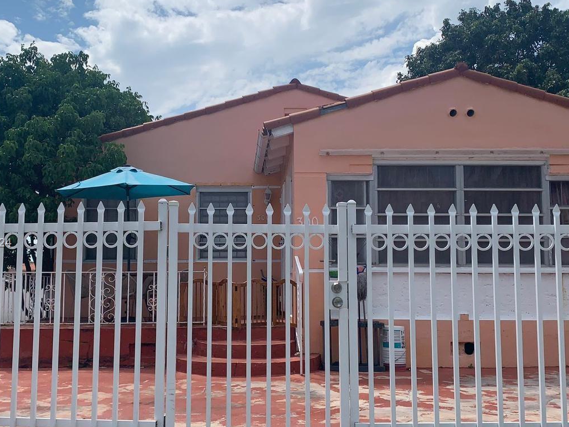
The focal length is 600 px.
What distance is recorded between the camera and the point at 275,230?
4198 mm

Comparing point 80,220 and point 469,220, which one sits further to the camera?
point 469,220

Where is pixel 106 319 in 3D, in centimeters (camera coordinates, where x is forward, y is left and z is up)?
(968, 287, -171)

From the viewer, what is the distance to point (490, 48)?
58.2 feet

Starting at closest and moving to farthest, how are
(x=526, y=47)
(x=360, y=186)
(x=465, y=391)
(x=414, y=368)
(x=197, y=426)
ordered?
(x=414, y=368) → (x=197, y=426) → (x=465, y=391) → (x=360, y=186) → (x=526, y=47)

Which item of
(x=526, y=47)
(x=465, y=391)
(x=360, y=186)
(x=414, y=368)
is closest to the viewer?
(x=414, y=368)

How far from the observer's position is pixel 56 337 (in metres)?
4.33

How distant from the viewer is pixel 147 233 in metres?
12.2

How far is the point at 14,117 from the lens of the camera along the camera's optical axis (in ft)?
39.5

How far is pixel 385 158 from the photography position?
938cm

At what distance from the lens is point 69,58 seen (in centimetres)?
1336

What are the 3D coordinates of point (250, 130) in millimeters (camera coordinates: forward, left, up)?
(13025, 718, 1774)

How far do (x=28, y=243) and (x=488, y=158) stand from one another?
6825 mm

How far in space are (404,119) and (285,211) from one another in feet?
18.7

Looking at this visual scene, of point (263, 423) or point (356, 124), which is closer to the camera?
point (263, 423)

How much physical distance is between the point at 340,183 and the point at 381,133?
0.99 metres

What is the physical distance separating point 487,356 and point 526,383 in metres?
1.06

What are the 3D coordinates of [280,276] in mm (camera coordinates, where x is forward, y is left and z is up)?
(11220, 69, -1180)

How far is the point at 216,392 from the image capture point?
6.89 meters

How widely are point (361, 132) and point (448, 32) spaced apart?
1066 centimetres

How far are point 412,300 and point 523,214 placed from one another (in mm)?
5641

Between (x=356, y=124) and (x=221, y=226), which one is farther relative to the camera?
(x=356, y=124)

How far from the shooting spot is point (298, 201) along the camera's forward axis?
921 cm
